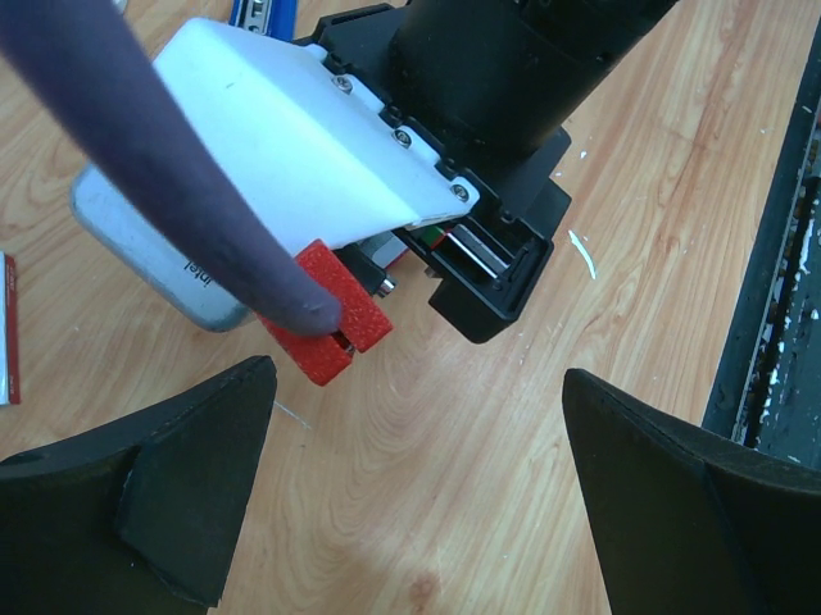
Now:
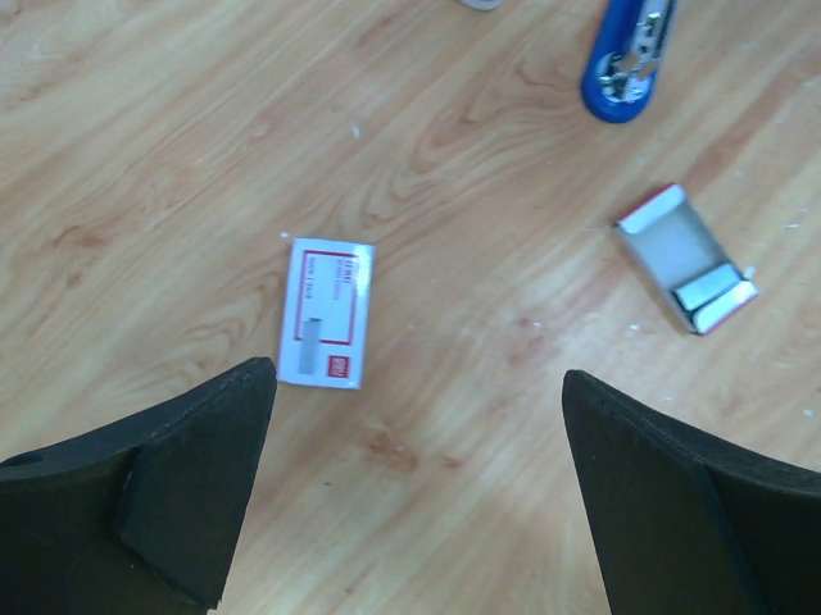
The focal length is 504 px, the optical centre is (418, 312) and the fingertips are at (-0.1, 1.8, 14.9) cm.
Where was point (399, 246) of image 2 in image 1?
[49, 250]
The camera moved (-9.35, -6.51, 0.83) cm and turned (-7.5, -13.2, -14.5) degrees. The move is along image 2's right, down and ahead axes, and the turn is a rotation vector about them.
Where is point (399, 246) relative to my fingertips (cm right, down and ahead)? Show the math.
Match in image 1: (49, 250)
Lens distortion: small
Without the rotation = (49, 250) rotated by (7.5, 13.2, 14.5) degrees = (226, 124)
Shift in x = 226 - 399 = -173 px
Pixels from centre = 226 - 418 = -192 px
Depth = (focal length · move right - pixels from centre · move ahead) / shift = (504 · (-9.35) - (-192) · 0.83) / (-173) = (-4712.4 - (-159.36)) / (-173) = -4553.04 / (-173) = 26.3 cm
Right of the camera = (x - centre x) · depth / focal length = (399 - 418) · 26.3 / 504 = -1.0 cm
Down from the camera = (y - centre y) · depth / focal length = (246 - 312) · 26.3 / 504 = -3.4 cm
Offset = (right, down, depth) - fingertips = (-1.0, -3.4, 26.3) - (-0.1, 1.8, 14.9) = (-0.9, -5.2, 11.4) cm
Between the fingers? no
